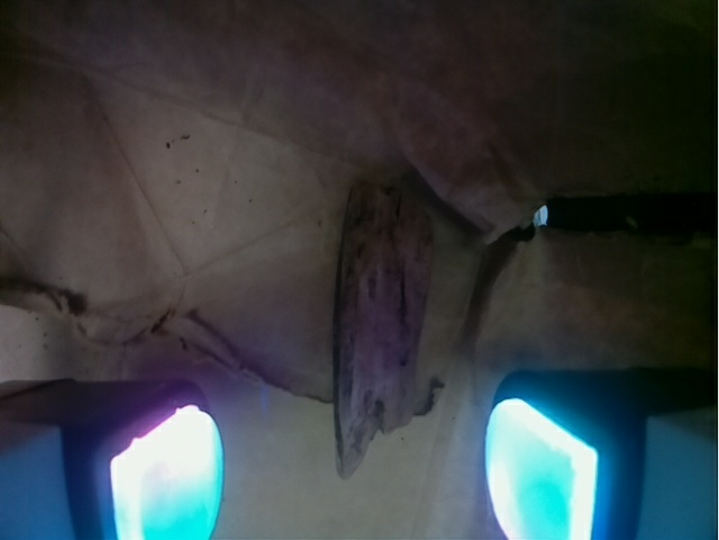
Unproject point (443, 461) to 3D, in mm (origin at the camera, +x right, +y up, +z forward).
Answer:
(29, -53, 103)

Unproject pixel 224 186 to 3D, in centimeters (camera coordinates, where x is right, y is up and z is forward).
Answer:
(-2.9, 2.2, 9.1)

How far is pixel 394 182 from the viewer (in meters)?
0.097

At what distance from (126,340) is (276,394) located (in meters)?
0.038

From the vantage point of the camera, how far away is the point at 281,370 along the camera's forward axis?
0.306 feet

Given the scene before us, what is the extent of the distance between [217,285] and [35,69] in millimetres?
66

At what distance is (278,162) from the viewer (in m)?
0.094

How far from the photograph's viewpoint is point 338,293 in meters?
0.089

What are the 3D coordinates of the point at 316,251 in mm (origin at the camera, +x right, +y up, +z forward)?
(-6, 6, 95)

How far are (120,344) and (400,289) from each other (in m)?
0.066

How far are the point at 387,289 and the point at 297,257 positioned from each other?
2.6 cm

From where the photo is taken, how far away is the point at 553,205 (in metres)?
0.089

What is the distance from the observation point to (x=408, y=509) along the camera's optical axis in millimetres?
101

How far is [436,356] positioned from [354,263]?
3.7cm

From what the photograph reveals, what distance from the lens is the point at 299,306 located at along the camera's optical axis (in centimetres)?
9.4

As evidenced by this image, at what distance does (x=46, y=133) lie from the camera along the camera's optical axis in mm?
79

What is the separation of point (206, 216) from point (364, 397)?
0.056 metres

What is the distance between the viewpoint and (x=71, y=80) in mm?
80
